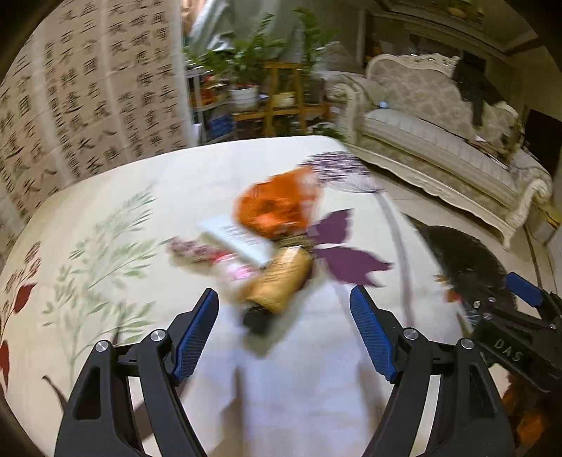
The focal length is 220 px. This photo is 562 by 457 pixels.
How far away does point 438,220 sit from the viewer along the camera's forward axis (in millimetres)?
1155

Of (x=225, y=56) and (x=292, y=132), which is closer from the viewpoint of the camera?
(x=225, y=56)

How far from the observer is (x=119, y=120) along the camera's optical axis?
57.8 centimetres

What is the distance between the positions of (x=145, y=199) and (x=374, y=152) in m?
1.501

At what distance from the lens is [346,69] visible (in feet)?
8.426

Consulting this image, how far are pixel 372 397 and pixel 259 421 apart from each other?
0.242 ft

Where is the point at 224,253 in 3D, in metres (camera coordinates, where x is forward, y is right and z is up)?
(0.177, -0.050, -0.014)

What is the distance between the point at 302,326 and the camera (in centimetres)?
14.3

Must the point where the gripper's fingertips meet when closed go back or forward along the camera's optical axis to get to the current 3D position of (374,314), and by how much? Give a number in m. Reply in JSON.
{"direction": "back", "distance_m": 0.043}

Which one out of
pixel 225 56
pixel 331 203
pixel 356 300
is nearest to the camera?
pixel 356 300

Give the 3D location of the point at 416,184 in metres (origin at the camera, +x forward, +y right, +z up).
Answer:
(1.287, 0.943, 0.364)

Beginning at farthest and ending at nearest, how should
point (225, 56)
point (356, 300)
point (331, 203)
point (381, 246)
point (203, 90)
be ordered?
point (203, 90), point (225, 56), point (331, 203), point (381, 246), point (356, 300)

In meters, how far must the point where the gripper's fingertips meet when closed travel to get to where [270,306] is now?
0.013

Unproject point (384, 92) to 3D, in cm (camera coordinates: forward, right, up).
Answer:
(146.6, 90.4, 129.5)

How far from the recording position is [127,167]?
1.091 ft

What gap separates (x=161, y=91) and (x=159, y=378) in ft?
3.355

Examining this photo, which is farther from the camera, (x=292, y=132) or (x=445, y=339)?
(x=292, y=132)

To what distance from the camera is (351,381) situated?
0.113 meters

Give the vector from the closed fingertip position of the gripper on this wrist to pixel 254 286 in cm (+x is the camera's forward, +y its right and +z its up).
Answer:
(1.4, -2.0, 0.0)

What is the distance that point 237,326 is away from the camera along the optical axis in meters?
0.143

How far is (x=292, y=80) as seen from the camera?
0.955 meters

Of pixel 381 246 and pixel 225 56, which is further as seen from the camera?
pixel 225 56

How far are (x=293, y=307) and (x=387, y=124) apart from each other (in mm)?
1445

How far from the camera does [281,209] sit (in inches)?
6.68

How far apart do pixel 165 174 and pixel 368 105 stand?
149.7 cm

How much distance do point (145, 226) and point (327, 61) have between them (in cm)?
329.4

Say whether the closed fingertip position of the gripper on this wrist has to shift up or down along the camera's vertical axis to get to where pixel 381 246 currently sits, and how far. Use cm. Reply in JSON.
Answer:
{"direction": "up", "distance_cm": 2.5}
